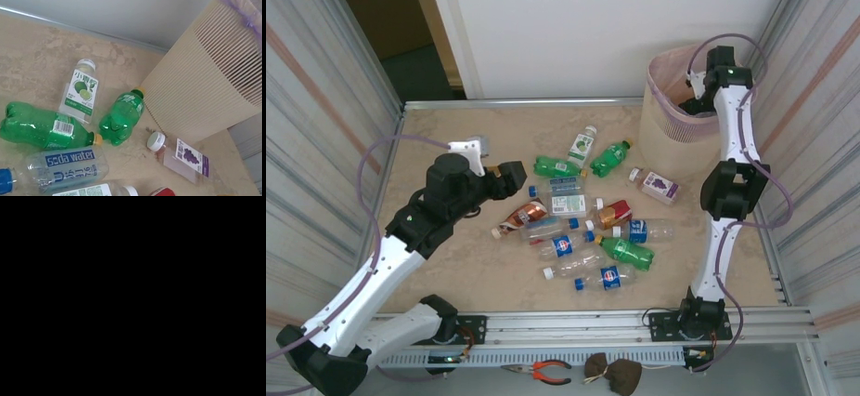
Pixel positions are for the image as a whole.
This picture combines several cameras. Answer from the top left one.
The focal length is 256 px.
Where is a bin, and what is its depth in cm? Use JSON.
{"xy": [219, 84], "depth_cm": 46.6}
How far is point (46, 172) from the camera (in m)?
0.340
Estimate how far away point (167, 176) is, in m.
0.533
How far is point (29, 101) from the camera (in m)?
0.451
